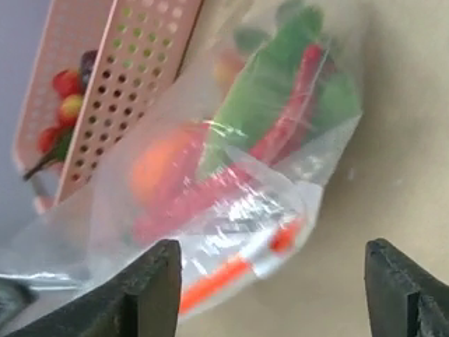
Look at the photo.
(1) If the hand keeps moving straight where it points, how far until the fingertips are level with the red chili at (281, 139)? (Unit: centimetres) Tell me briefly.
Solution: Approx. 12 centimetres.
